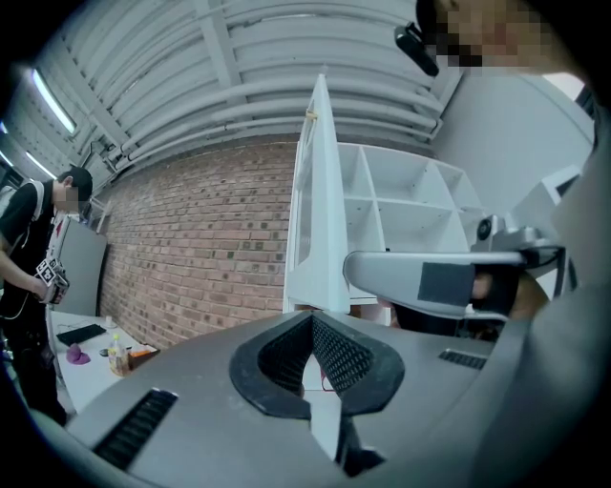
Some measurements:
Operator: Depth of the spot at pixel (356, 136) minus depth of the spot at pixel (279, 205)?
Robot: 23.9 centimeters.
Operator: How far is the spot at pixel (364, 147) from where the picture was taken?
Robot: 57.4 centimeters.
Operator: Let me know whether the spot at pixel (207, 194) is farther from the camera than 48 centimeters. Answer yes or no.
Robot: Yes.
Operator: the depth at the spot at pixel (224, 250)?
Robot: 73.2 centimeters.
